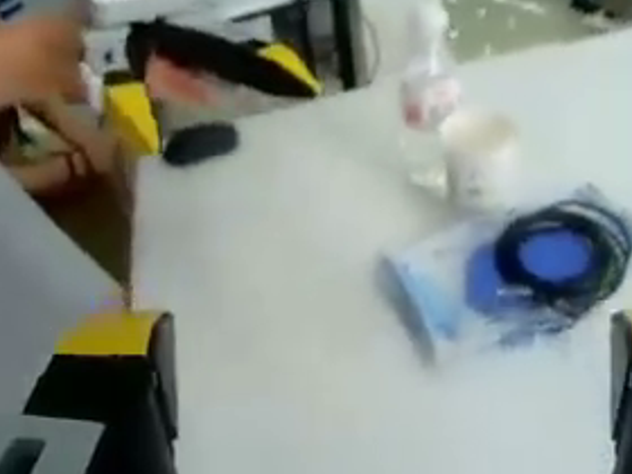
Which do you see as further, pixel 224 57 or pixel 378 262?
pixel 378 262

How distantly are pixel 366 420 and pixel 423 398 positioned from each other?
0.04 metres

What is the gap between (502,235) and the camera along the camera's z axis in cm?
36.6

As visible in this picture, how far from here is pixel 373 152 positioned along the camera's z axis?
0.53 metres

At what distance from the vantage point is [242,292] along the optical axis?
39.6cm

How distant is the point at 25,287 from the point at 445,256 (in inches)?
12.77

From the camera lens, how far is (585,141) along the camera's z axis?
0.47m

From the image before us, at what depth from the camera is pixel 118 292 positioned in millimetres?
403

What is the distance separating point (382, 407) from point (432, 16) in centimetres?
31.3

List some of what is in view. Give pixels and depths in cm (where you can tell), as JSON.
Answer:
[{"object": "dark mouse", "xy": [202, 143], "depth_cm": 56.9}, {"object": "paper cup", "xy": [479, 156], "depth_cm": 36.3}, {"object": "coiled black cable", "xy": [522, 269]}, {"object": "plastic bottle", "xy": [432, 104], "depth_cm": 40.3}]

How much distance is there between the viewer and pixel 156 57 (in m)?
0.30

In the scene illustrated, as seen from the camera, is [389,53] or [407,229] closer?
[407,229]

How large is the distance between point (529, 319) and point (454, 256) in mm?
87

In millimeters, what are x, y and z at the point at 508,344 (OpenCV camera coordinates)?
(127, 79, 306)

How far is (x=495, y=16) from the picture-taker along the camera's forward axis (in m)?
3.06

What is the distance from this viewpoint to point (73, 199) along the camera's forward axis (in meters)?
0.76

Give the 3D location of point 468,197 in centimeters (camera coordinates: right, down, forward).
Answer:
(13.1, -3.2, 39.8)

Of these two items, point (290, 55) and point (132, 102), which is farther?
point (290, 55)
